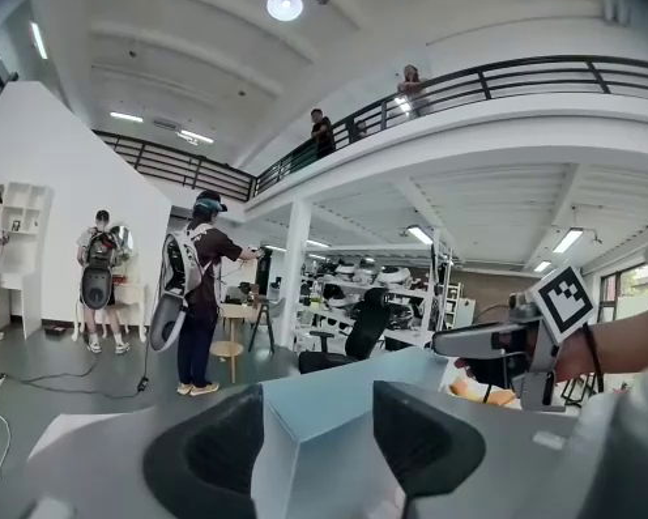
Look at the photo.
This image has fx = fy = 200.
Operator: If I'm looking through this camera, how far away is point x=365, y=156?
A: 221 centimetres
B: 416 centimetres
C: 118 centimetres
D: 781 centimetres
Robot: A
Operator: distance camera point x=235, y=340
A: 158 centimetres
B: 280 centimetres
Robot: B
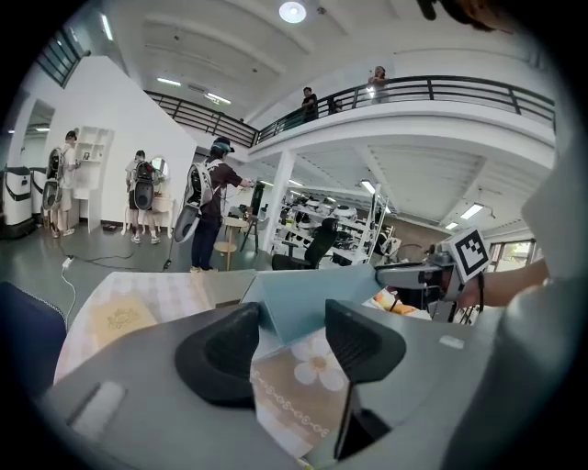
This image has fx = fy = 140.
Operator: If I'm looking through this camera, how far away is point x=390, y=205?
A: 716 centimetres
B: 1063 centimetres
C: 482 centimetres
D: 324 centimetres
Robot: C
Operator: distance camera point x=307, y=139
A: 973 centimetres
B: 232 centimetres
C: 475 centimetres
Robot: B
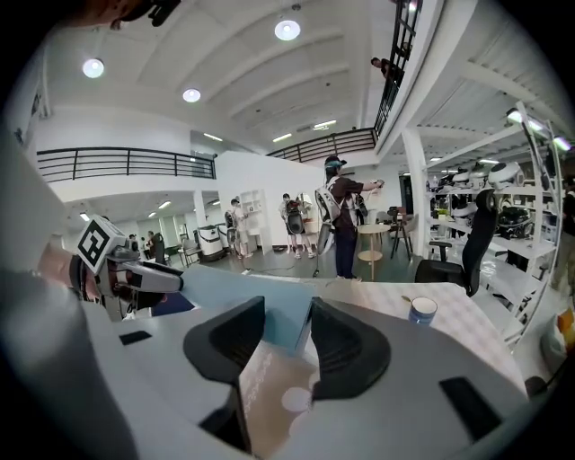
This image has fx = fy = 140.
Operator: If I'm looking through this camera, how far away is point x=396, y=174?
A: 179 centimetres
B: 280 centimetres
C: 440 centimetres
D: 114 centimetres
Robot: C
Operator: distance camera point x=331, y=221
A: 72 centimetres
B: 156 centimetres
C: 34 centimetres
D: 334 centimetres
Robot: B
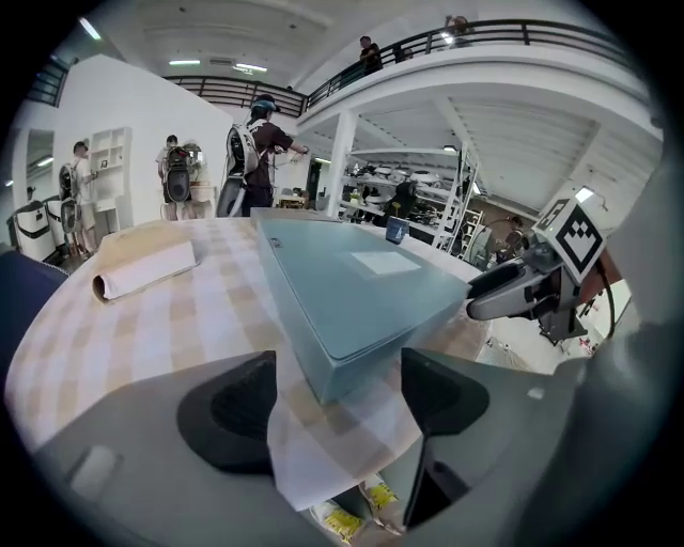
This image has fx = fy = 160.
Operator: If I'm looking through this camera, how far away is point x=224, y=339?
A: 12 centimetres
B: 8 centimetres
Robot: A
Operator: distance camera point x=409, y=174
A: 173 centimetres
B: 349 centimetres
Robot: A
